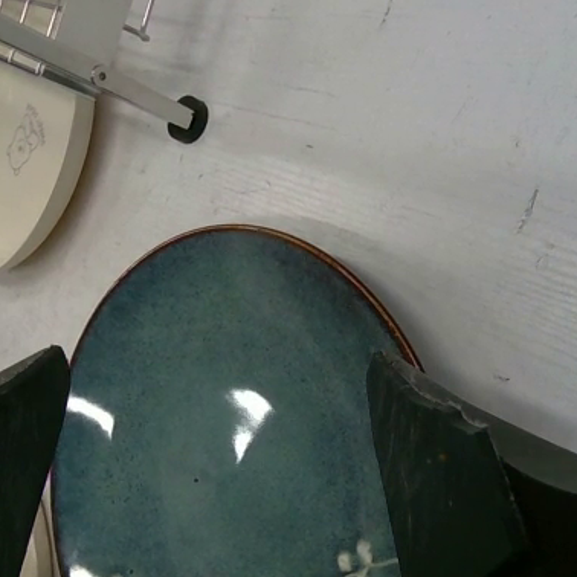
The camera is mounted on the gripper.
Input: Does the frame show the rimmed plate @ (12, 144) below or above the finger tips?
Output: above
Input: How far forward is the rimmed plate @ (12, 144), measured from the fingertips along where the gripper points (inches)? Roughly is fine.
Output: 11 inches
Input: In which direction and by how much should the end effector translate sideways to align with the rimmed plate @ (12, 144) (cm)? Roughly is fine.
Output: left 16 centimetres
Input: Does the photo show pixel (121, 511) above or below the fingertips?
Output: below
